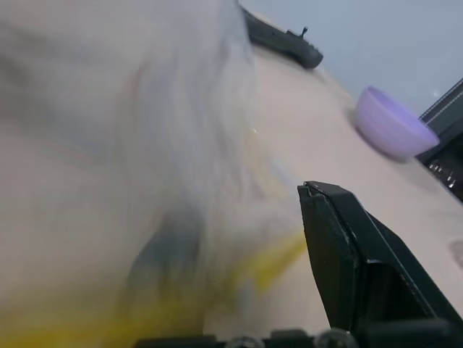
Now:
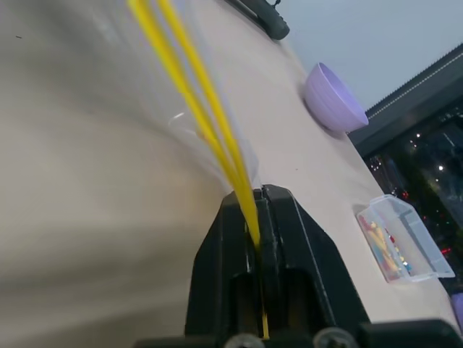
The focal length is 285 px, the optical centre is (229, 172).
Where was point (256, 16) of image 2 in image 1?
[285, 50]
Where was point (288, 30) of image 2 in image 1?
[321, 56]
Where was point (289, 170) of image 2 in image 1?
hidden
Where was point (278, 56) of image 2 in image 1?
[317, 86]
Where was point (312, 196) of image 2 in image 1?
hidden
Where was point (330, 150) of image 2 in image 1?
[401, 180]
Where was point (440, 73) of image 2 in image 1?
out of view
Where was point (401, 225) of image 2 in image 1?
out of view
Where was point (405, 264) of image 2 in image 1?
out of view
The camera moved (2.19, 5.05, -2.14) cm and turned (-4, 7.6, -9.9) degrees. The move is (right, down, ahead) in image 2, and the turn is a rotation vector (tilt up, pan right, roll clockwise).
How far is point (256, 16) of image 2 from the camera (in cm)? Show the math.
In image 1: (285, 50)
Lens distortion: small
With the camera's turn undone = (285, 50) rotated by (4, -7.6, 9.9) degrees = (270, 37)
Shift in y = 37 − 16 = 21 px
Pixels from centre = 37 − 172 = -135 px
Depth = (focal length × move down − pixels from centre × move ahead) ÷ shift = (285 × 5.05 − (-135) × (-2.14)) ÷ 21 = (1439.25 − 288.9) ÷ 21 = 1150.35 ÷ 21 = 54.8 cm
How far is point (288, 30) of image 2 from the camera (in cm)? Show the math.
In image 1: (321, 56)
Lens distortion: small
With the camera's turn undone = (321, 56) rotated by (4, -7.6, 9.9) degrees = (303, 52)
Shift in y = 52 − 30 = 22 px
Pixels from centre = 52 − 172 = -120 px
Depth = (focal length × move down − pixels from centre × move ahead) ÷ shift = (285 × 5.05 − (-120) × (-2.14)) ÷ 22 = (1439.25 − 256.8) ÷ 22 = 1182.45 ÷ 22 = 53.7 cm
